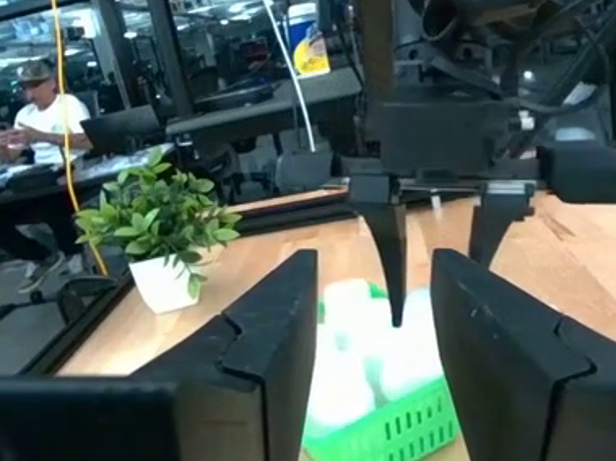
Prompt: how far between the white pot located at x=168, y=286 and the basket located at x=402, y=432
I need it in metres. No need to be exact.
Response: about 0.37 m

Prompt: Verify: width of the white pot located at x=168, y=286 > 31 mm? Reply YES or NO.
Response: YES

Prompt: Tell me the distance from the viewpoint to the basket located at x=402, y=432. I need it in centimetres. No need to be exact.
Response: about 30 cm

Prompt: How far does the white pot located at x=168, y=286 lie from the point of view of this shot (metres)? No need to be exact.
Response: about 0.59 m

